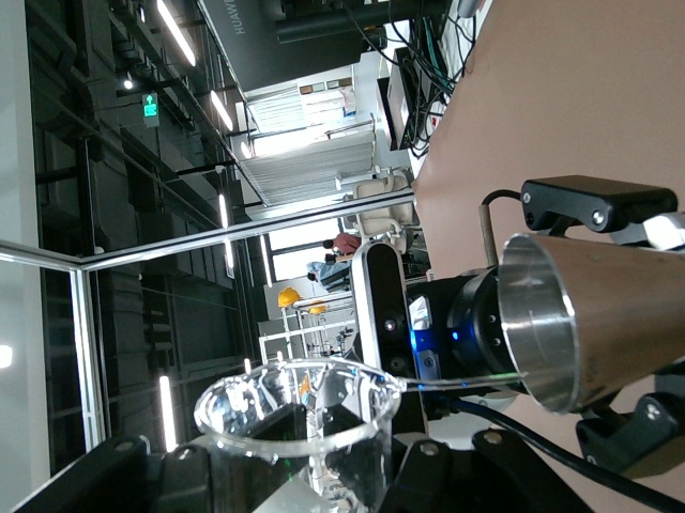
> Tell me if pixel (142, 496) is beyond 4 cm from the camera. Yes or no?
yes
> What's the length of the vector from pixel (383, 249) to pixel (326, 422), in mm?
Roughly 92 mm in a straight line.
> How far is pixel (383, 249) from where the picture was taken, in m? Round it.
Depth: 0.20 m.
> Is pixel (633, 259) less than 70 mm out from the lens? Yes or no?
no
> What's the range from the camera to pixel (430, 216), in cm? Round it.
Somewhere near 121 cm.
